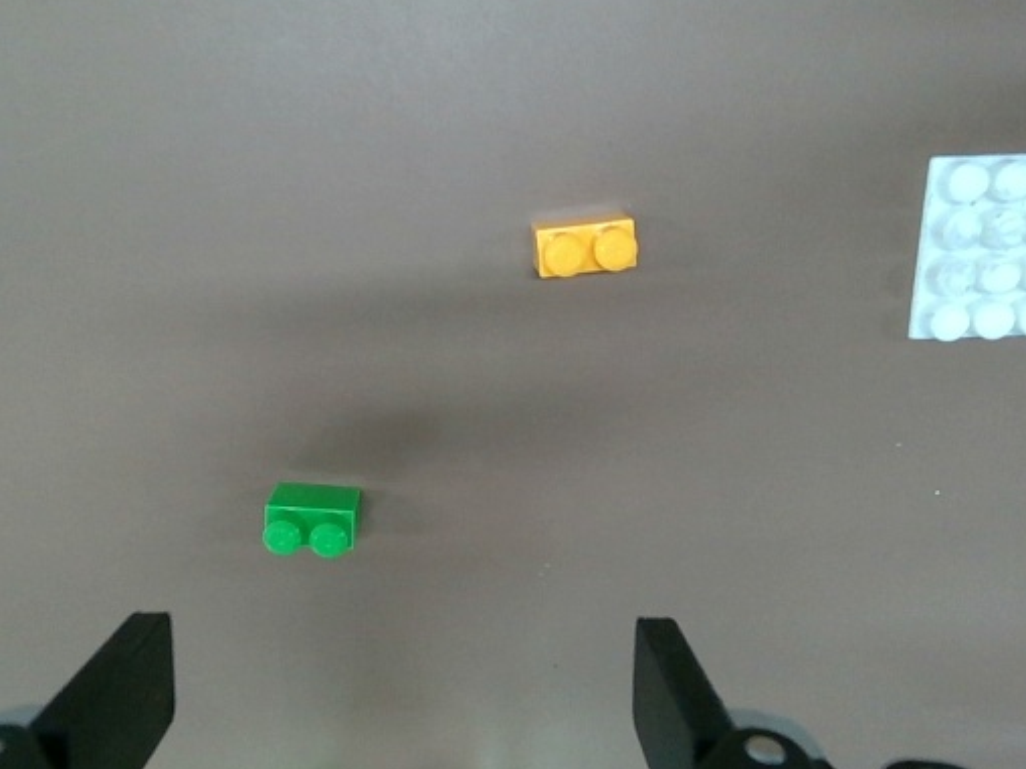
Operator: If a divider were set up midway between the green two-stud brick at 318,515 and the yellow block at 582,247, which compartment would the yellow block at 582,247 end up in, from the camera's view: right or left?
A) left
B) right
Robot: B
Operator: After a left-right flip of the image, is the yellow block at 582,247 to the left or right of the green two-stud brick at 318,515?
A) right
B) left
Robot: B
